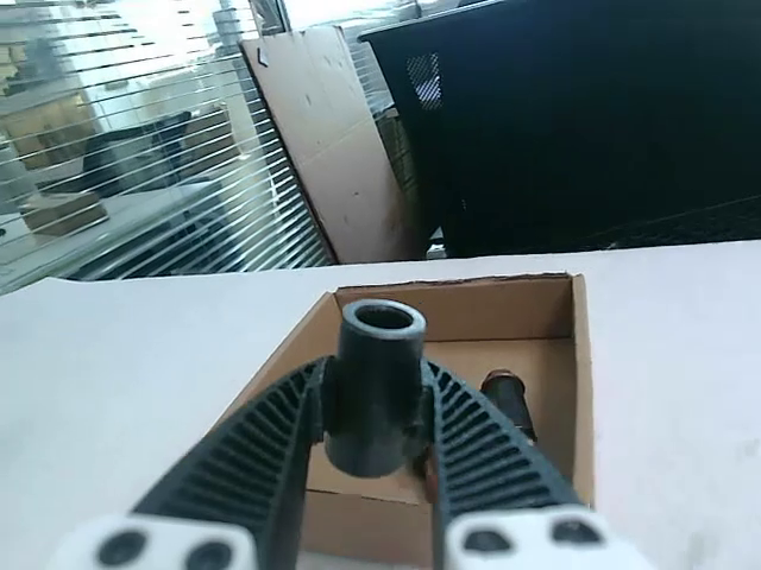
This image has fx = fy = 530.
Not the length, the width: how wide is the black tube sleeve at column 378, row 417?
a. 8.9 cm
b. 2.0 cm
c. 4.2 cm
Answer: b. 2.0 cm
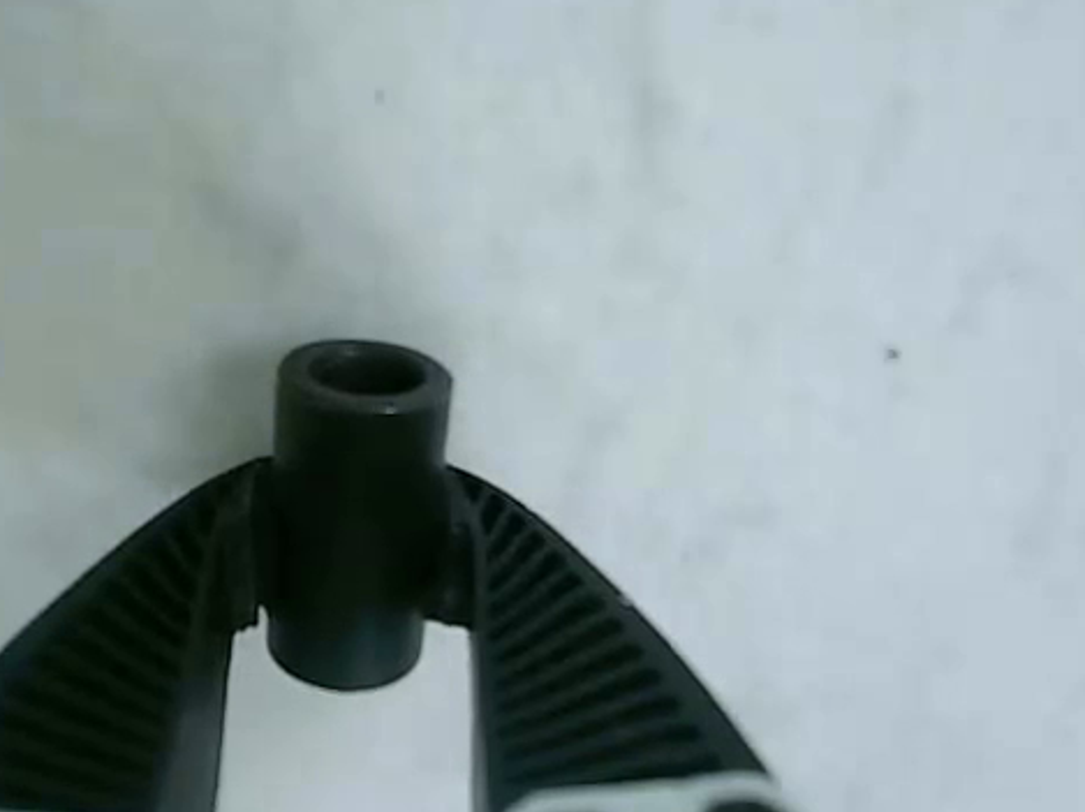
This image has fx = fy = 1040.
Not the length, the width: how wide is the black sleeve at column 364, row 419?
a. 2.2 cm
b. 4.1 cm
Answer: a. 2.2 cm
